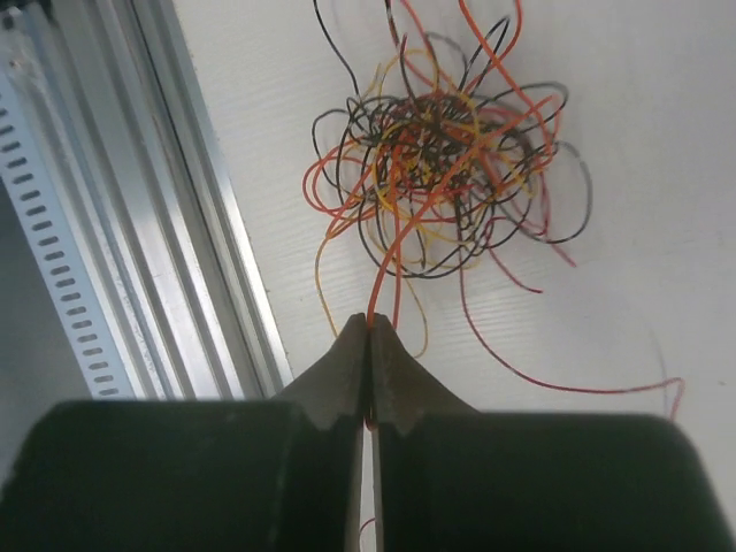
Input: Give the depth of the ribbed aluminium rail seen at (173,207) relative to the camera. Report lengths in millimeters. Number only.
Output: 298
Input: How far away does the spot at pixel (242,230) sit from the point where this was shot? Report lengths in millimeters. Number only.
Output: 292
Input: For this image, determine the depth of the spot at pixel (514,186). Report lengths in millimeters. Number only.
Output: 254
Input: From the camera's point of view, which is nearer: the spot at pixel (92,120) or the spot at pixel (8,388)?
Output: spot at pixel (92,120)
Input: Distance of the spot at pixel (423,391) from the lens? Report lengths in millimeters. Number only.
Output: 86
Input: How far back from the lens is the spot at pixel (25,275)? Report lengths in millimeters. Number only.
Output: 332
Input: Depth of the spot at pixel (439,370) from the viewer? Report lengths in millimeters. Number only.
Output: 287
Input: Now find how far the spot at pixel (423,391) is from the spot at pixel (242,230). Report lengths in millimeters. Number only.
Output: 233
